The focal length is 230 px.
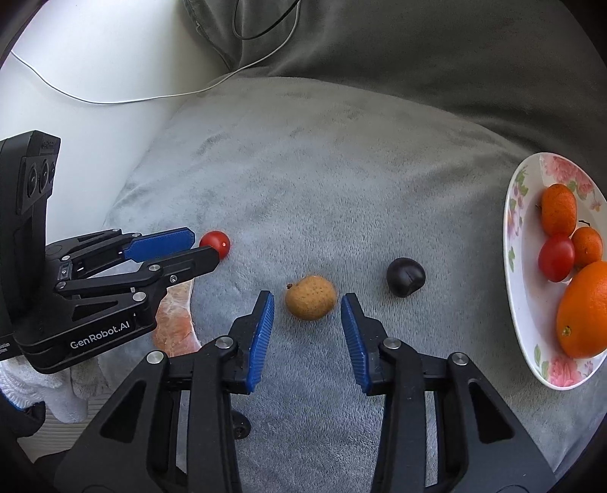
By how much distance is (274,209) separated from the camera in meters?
0.18

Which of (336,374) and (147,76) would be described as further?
(147,76)

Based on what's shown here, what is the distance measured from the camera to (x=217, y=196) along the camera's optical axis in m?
0.20

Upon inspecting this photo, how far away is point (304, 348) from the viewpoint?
0.14 metres

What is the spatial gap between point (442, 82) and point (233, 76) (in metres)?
0.29

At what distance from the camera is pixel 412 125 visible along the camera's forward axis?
6.78 inches

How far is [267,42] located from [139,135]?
9.26 inches

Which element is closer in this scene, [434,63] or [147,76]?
[434,63]

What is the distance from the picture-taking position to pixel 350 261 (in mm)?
150

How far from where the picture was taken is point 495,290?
0.11 meters

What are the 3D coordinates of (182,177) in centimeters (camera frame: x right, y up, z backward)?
(-13.7, 7.0, -23.0)

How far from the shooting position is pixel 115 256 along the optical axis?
0.413 ft

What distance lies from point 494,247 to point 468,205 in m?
0.04

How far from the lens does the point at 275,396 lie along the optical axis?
0.421 ft

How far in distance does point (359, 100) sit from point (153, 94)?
30.2cm

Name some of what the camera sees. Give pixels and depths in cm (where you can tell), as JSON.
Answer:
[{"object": "small tan fruit", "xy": [311, 298], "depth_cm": 13.0}, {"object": "red tomato", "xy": [556, 258]}, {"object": "floral plate", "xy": [512, 247]}, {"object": "dark chestnut", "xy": [405, 277], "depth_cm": 12.2}]

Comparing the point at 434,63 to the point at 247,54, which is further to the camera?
the point at 247,54

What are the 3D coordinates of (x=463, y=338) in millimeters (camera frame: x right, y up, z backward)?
(99, -61, -112)
